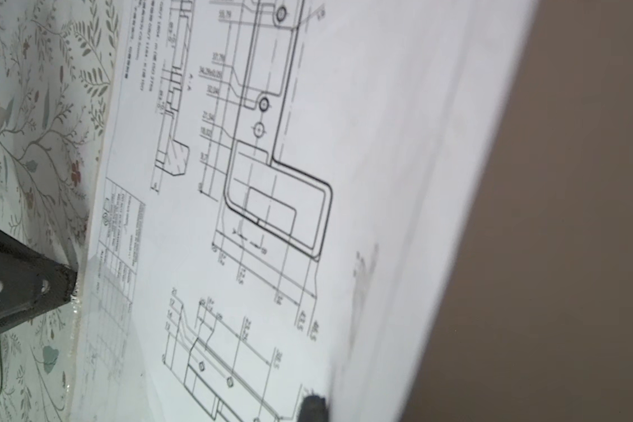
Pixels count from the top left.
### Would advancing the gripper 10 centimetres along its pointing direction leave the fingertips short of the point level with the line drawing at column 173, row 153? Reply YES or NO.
NO

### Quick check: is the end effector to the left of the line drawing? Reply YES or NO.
NO

